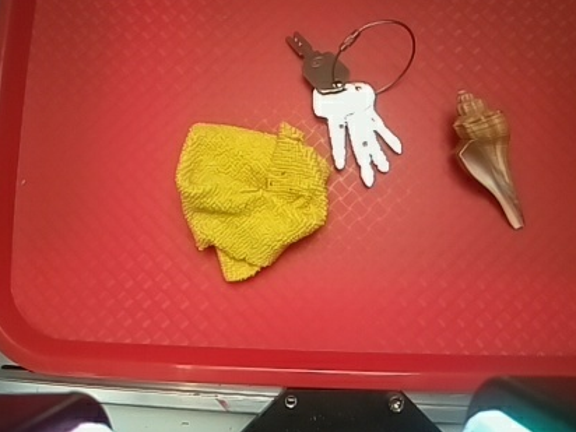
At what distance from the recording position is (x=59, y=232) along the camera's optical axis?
10.87 inches

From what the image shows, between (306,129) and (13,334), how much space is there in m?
0.213

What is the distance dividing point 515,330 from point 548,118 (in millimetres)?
133

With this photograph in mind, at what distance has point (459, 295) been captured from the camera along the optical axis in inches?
10.67

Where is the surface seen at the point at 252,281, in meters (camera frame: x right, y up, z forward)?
(-0.021, -0.039, 0.271)

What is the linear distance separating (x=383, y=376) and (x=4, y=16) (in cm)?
32.1

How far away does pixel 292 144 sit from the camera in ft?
0.842

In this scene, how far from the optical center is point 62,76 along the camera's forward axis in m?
0.292

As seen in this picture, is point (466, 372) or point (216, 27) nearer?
point (466, 372)

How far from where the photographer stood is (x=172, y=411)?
0.877 feet

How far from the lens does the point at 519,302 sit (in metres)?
0.271

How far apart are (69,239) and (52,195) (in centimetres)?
3.0

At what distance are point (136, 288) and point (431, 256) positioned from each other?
0.581 ft

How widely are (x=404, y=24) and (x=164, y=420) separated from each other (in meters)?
0.287

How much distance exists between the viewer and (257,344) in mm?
267

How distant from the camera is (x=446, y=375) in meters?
0.253

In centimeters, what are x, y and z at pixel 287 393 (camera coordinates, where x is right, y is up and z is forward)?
(0.0, -9.9, 25.0)

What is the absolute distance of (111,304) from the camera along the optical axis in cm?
27.0

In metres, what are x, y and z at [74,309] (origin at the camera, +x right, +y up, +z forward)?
(-0.129, -0.056, 0.269)
